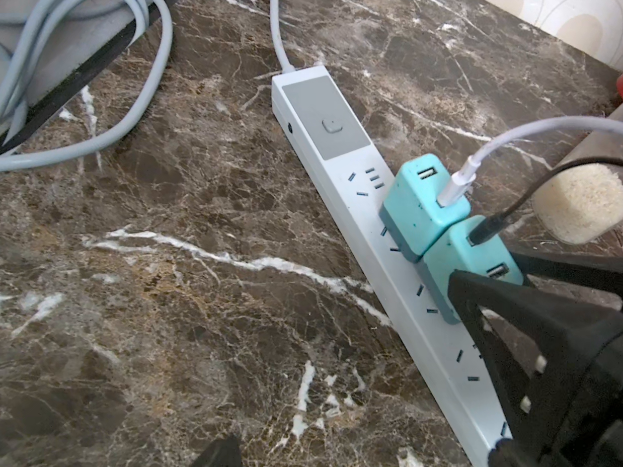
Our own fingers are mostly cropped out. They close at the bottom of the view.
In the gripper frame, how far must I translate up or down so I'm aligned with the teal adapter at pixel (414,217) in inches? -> 1.1 up
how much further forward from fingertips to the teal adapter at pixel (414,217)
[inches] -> 4.4
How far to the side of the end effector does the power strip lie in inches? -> 0.4 left
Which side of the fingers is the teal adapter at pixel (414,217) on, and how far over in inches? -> 1.1 right
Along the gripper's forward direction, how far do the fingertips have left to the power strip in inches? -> 6.6
